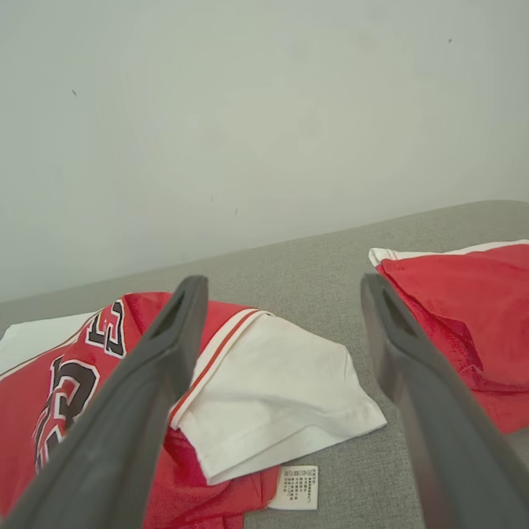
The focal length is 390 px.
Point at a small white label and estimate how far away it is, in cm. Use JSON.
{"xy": [295, 496], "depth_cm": 22.6}
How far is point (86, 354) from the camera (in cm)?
27.0
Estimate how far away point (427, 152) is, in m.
0.624
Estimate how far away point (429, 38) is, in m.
0.550
